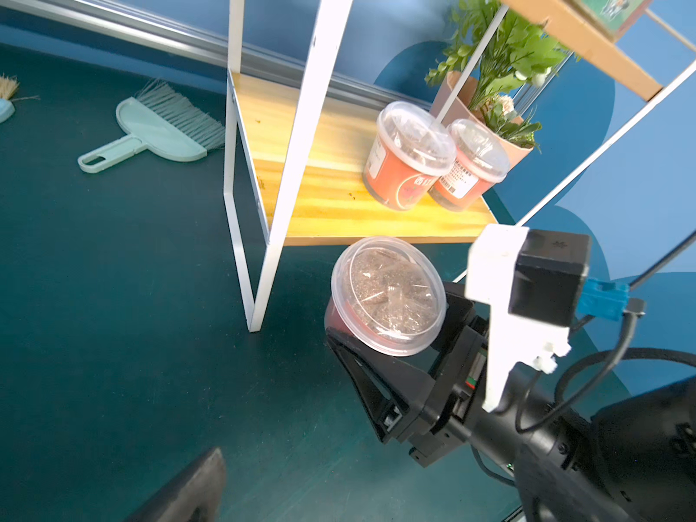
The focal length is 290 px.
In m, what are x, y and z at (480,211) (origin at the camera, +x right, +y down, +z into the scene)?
(0.165, -0.056, 0.355)

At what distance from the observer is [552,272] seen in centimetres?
10.7

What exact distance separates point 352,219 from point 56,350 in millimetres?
277

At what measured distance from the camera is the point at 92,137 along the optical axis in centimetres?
39.6

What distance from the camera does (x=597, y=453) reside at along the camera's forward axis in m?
0.133

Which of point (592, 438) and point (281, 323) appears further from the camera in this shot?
point (281, 323)

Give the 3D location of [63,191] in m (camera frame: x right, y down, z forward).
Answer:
(-0.307, -0.070, 0.348)

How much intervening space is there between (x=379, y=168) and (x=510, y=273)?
0.591 feet

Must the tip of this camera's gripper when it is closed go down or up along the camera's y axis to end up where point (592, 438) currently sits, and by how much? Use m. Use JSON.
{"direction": "down", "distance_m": 0.031}

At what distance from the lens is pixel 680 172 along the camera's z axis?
50.7 cm

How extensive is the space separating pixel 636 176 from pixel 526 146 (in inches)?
10.93

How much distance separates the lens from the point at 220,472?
3.58 inches

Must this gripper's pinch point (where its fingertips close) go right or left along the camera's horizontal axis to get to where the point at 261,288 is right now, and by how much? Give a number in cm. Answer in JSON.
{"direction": "left", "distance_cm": 8.4}

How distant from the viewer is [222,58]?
470mm

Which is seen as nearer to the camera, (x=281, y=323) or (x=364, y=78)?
(x=281, y=323)

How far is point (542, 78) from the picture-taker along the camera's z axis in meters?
0.471

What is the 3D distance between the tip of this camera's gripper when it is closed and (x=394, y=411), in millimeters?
92

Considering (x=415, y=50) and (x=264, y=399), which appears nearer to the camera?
(x=264, y=399)

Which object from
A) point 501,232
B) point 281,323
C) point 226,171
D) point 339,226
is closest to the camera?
point 501,232

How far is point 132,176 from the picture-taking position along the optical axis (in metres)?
0.388

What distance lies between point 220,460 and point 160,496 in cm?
2.1

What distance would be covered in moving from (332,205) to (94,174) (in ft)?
1.003

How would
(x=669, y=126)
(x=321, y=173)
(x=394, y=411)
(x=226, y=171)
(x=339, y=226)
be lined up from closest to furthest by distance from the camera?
(x=394, y=411) → (x=339, y=226) → (x=321, y=173) → (x=226, y=171) → (x=669, y=126)

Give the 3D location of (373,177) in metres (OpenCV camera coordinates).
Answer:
(0.025, -0.073, 0.282)

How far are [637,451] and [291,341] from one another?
30.1 centimetres

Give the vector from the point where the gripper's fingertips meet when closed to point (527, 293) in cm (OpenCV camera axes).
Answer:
(6.8, -4.4, 2.4)

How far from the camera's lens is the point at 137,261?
33.4 cm
